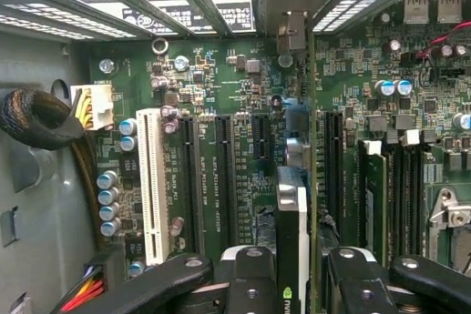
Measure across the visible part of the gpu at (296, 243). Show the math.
Real size ≈ 1.2 cm
Edge pixels: (276, 244), (308, 243)
Apparent size = √((308 − 276)² + (244 − 243)²) = 32 px
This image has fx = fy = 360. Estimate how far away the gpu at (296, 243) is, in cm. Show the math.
Distance from the camera = focal length × real size ÷ apparent size = 360 × 1.2 ÷ 32 = 13.5 cm
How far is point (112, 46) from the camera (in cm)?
19.9
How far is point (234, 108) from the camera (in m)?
0.205
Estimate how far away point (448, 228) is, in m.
0.214
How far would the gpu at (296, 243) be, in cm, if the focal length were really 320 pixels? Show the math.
Distance from the camera = focal length × real size ÷ apparent size = 320 × 1.2 ÷ 32 = 12.0 cm
